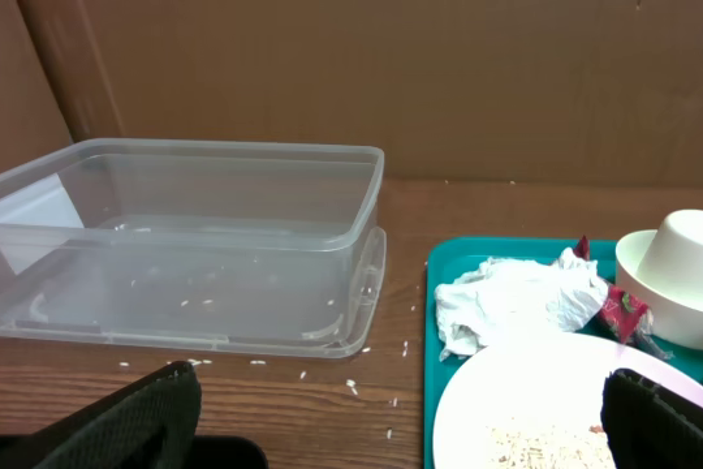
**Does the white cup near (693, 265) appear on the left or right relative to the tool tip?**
right

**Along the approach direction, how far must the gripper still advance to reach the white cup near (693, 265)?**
0.197 m

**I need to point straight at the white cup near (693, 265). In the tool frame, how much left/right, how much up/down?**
right 0.213 m, down 0.083 m

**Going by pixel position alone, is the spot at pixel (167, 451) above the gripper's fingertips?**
no

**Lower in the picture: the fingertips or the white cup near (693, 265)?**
the fingertips

